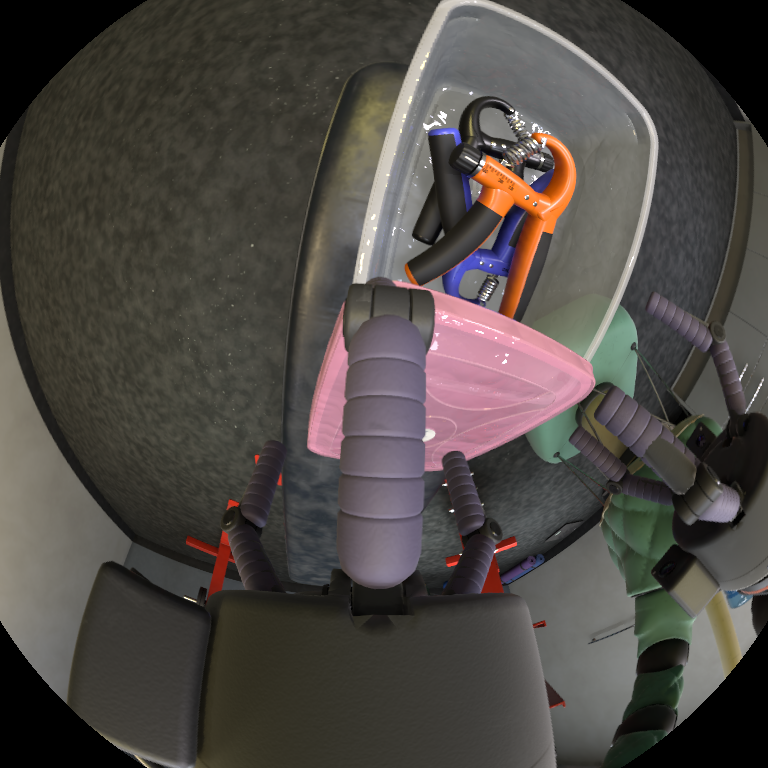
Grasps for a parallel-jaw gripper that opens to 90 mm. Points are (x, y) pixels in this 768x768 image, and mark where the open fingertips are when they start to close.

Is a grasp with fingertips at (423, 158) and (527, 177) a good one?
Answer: Yes

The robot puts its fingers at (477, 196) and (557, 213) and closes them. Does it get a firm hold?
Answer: No

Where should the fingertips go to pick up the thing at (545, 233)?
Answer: [[447, 207], [487, 242]]

